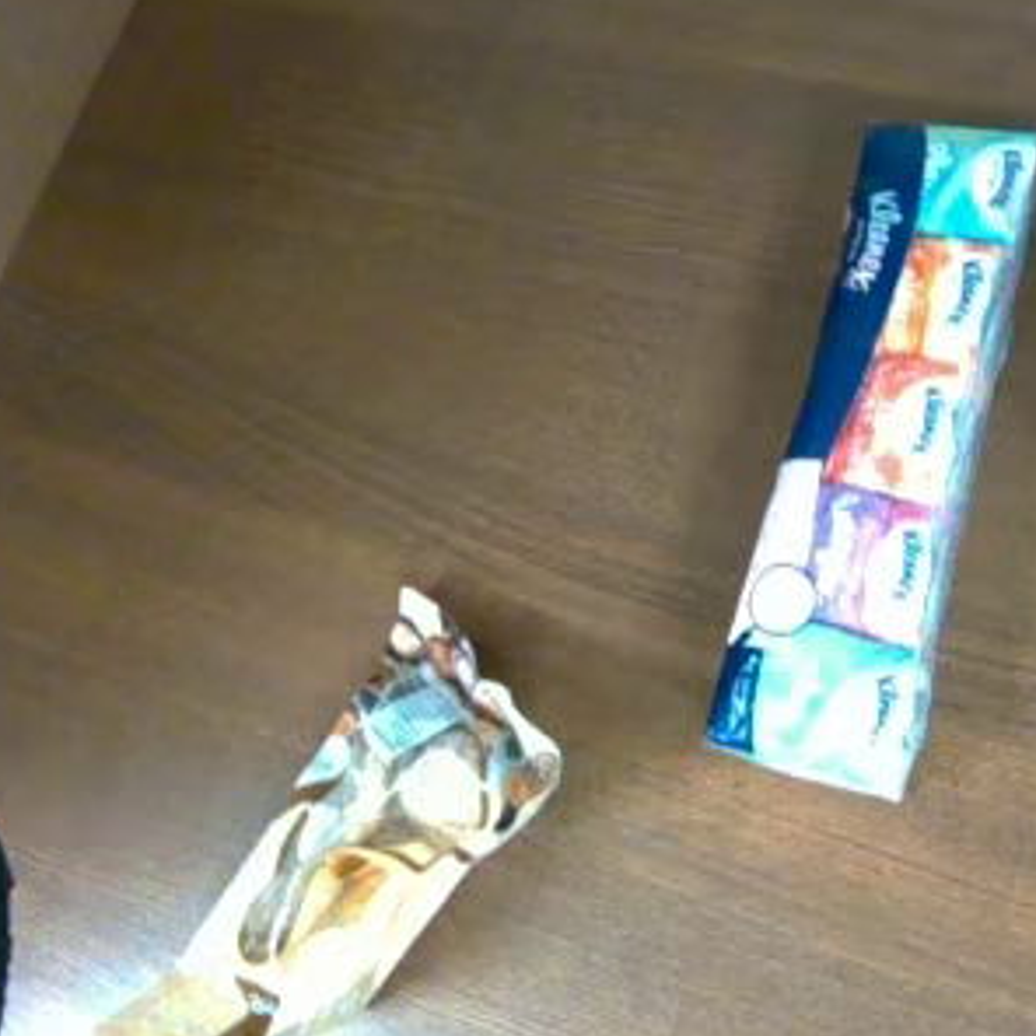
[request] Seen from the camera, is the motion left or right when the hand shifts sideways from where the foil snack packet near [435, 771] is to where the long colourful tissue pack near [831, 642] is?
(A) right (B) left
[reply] A
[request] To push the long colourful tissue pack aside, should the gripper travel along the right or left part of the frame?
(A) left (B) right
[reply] B
